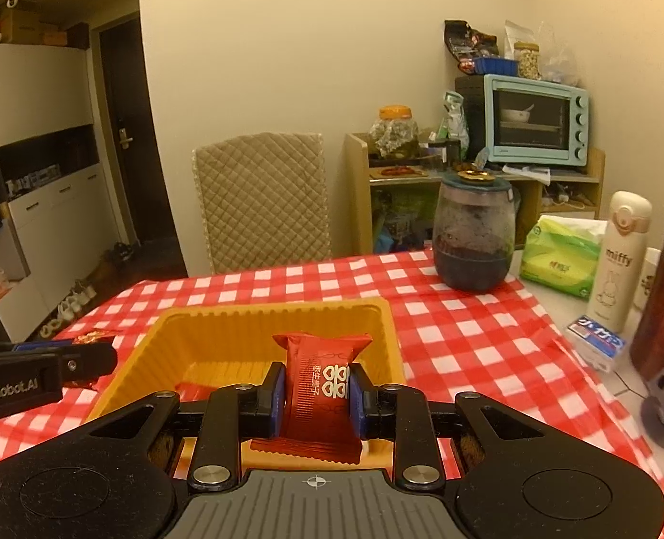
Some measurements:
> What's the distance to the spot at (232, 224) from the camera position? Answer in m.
1.160 meters
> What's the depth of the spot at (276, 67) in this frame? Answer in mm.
1172 millimeters
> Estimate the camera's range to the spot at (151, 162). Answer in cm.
275.5 centimeters
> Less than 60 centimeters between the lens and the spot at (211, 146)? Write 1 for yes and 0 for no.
0
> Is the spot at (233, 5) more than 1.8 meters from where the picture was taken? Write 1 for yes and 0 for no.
0
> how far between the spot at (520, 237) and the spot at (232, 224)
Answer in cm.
100.7 centimeters
